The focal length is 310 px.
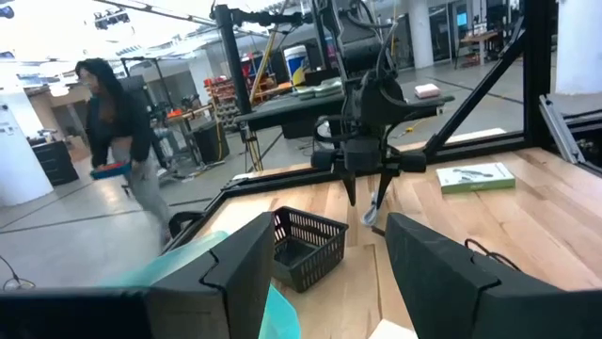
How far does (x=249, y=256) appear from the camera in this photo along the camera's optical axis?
0.071 meters

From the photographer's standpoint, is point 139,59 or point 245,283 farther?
point 139,59

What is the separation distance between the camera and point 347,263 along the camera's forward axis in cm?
53.8

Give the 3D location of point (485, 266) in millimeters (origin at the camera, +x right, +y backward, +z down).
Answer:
(40, -67, 21)

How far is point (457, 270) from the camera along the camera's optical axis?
0.214ft

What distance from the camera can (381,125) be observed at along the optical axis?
1.401 ft

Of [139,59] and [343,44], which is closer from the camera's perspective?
[343,44]

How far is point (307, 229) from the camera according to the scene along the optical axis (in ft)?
2.043

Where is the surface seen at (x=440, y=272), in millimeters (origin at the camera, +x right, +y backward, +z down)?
(32, -71, 23)

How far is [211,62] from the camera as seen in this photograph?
4.972 m

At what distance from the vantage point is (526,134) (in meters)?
0.816

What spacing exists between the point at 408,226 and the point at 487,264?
26 mm

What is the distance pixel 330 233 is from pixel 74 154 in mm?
6087

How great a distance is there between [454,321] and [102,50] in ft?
19.160

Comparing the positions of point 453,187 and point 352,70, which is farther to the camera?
point 453,187

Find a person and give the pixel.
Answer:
[118, 133]

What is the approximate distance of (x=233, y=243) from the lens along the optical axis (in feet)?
0.258

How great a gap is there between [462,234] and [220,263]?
0.563m
